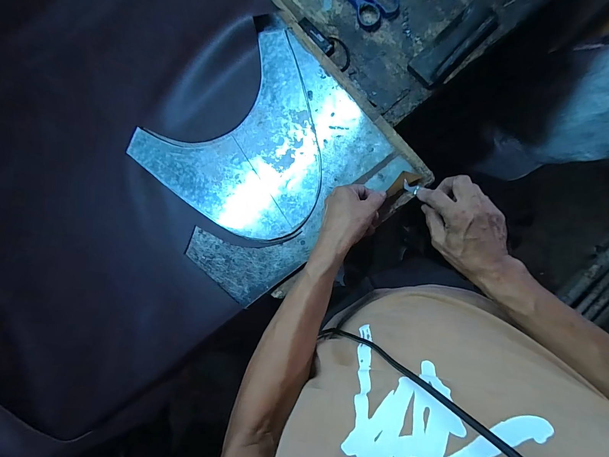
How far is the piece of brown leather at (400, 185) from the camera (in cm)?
44.0
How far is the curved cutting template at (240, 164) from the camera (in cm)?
50.0
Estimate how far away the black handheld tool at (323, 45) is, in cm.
51.0
